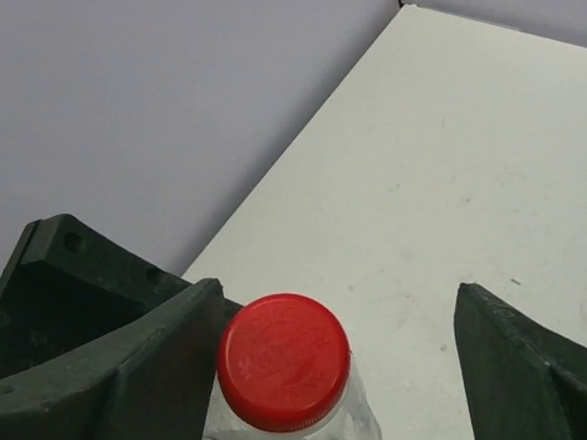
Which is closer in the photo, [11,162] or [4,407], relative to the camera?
[4,407]

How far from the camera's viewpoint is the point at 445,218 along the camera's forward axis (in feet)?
2.18

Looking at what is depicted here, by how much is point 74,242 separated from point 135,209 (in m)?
0.50

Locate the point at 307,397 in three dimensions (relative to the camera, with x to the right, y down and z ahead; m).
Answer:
(0.003, 0.040, 0.122)

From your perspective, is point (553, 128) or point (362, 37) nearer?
point (553, 128)

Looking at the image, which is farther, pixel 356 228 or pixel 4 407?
pixel 356 228

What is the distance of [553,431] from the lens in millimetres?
75

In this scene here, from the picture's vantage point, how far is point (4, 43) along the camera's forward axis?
1.696 feet

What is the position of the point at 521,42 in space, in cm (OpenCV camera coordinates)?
(33.0, -25.8, 76.1)

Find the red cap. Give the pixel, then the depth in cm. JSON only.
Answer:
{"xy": [282, 361], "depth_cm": 12.6}

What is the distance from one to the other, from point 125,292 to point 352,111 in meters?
0.66

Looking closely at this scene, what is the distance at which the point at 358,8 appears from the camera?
33.01 inches

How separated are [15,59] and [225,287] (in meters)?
0.36

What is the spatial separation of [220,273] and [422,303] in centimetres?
28.2

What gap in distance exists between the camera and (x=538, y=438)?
8.2 cm

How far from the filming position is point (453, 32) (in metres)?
0.82

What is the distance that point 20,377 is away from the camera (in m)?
0.09

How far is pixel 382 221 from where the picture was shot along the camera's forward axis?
0.70 meters
